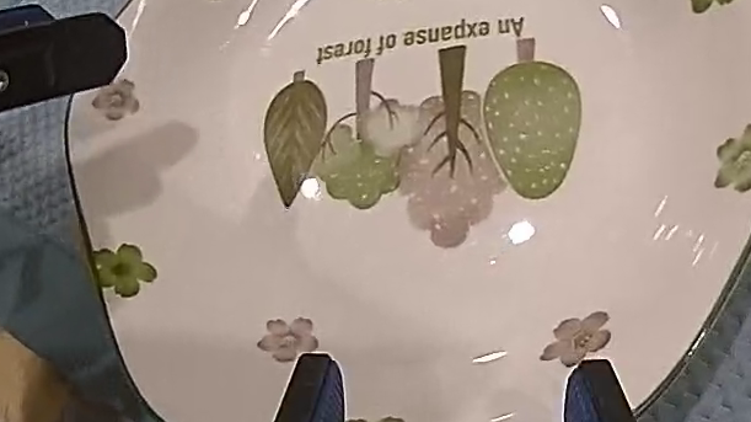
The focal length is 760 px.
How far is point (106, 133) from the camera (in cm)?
19.1
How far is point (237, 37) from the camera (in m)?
0.212
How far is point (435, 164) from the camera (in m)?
0.190
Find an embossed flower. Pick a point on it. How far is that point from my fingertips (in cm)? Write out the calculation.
Where the fingertips would meet: pixel (444, 395), depth ≈ 12.9 cm
Embossed flower: pixel (573, 338), depth ≈ 15.6 cm
Ahead = object depth − fingertip depth = 15.6 − 12.9 = 2.7 cm
Right of the fingertips ≈ 2.7 cm
Down from the fingertips ≈ -0.4 cm
Total distance = √(ahead² + right² + down²) = √(2.7² + 2.7² + (-0.4)²) = 3.8 cm
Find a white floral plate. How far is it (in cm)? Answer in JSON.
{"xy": [457, 106], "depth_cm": 19.4}
